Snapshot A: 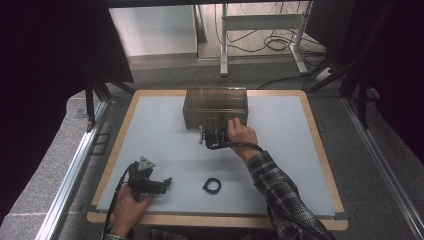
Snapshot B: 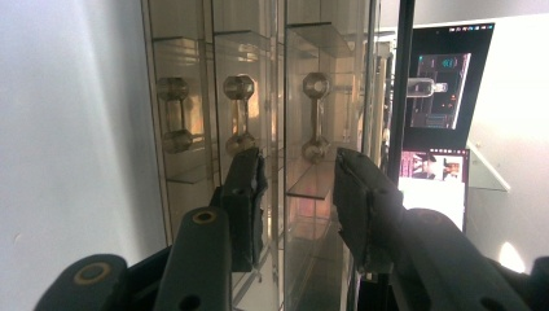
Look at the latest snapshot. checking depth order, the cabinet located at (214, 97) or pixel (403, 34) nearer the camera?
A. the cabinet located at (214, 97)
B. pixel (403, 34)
A.
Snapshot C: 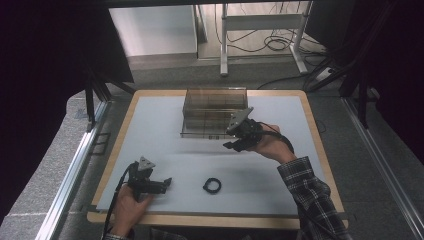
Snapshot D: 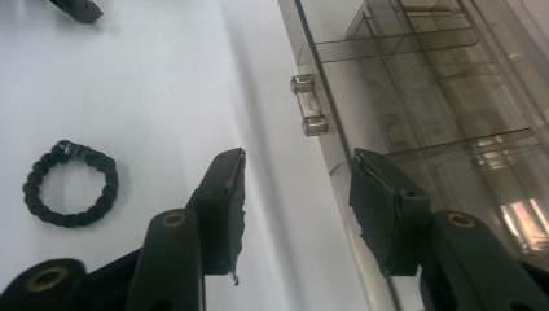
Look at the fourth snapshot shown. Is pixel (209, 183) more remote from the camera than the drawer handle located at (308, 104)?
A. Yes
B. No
B.
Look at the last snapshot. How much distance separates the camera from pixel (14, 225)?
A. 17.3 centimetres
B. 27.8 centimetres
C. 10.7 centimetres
A.
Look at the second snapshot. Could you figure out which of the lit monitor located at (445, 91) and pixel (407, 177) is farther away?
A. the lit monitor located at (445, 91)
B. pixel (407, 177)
B.
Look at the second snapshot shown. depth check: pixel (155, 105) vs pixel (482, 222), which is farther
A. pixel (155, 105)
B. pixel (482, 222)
B.
